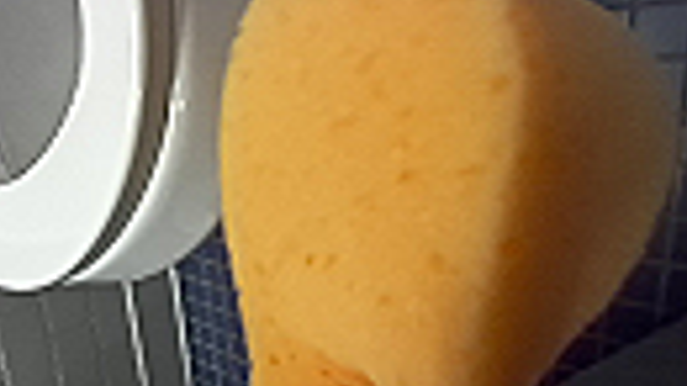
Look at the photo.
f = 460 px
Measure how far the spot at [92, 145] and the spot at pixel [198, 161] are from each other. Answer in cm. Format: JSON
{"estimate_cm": 4.4}
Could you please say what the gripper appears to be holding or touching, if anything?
Apparently a yellow-orange sponge
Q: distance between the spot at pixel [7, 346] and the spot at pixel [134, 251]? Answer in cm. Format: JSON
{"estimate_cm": 78.3}
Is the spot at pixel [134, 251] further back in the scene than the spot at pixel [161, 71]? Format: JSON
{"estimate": true}
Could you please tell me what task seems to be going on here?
Cleaning with a sponge
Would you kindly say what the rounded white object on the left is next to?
The rounded white object is next to a yellow-orange sponge.
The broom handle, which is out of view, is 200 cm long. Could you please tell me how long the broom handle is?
200 cm
